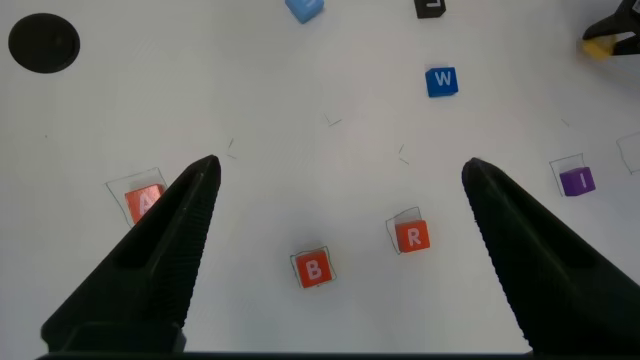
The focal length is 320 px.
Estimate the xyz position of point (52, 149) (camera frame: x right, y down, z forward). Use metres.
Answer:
(-0.243, -0.028, 0.297)

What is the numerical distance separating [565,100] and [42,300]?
61.5cm

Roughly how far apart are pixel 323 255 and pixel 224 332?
0.396 ft

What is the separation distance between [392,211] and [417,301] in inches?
3.99

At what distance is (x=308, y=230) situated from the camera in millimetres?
334

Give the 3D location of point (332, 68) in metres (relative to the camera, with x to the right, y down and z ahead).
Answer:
(0.020, -0.121, 0.353)

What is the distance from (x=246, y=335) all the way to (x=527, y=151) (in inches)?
15.16

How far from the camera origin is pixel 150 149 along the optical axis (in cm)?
31.2

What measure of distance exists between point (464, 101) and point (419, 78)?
0.203 feet

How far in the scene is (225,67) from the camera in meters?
0.332

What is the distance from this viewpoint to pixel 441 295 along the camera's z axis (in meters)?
0.356

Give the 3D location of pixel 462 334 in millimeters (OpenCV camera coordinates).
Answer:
(165, 173, 356)

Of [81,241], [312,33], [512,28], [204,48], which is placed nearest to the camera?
[81,241]

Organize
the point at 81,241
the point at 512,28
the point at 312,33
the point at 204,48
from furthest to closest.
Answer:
the point at 512,28 → the point at 312,33 → the point at 204,48 → the point at 81,241

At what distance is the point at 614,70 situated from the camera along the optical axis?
429mm

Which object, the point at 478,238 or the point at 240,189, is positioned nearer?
the point at 240,189

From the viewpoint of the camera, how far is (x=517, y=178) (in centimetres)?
38.7

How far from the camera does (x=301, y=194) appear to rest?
0.336 meters

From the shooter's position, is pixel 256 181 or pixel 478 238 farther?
pixel 478 238

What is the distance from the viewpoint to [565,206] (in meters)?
0.397

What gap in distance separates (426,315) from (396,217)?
0.366 ft

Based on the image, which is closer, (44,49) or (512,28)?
(44,49)

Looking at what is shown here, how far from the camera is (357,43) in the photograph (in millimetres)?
361
